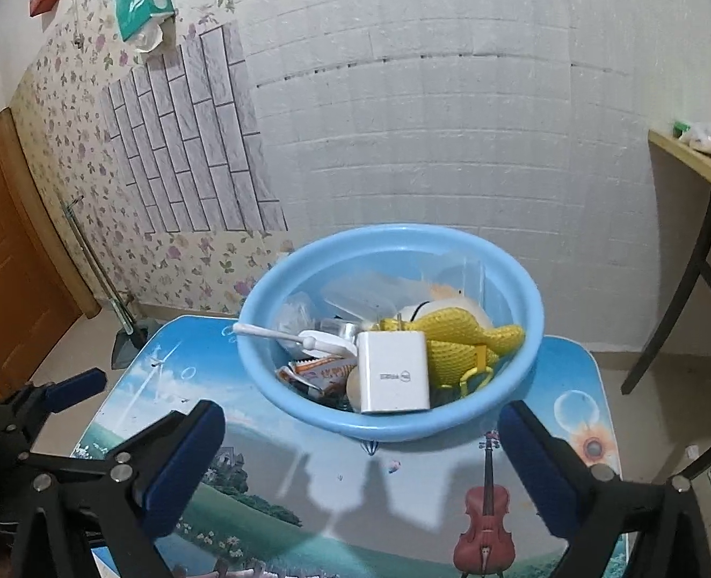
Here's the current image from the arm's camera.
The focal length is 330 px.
(1) From where the camera stands, is the spot at pixel x=339, y=477 or the basin seen at x=473, y=416 closer? Tell me briefly.
Solution: It's the basin seen at x=473, y=416.
(2) ok so the spot at pixel x=242, y=528 and the spot at pixel x=308, y=183, which one is further away from the camera in this shot
Tell me briefly.
Solution: The spot at pixel x=308, y=183, I'd say.
(3) What is the Euclidean distance between the spot at pixel x=191, y=186 and the basin seen at x=473, y=416? Tell me briefly.
Solution: That's roughly 0.989m.
(4) What depth would a depth sensor at the camera report for the spot at pixel x=111, y=366? Tell me briefly.
Solution: Roughly 1.175m from the viewpoint.
(5) Order the spot at pixel x=191, y=186 and the spot at pixel x=580, y=192 by distance to the camera: which is closest? Tell me briefly.
Solution: The spot at pixel x=580, y=192 is closer to the camera.
(6) Can you tell how far the spot at pixel x=617, y=433 is from the camera? Tell me briefly.
Solution: Looks like 0.652m.
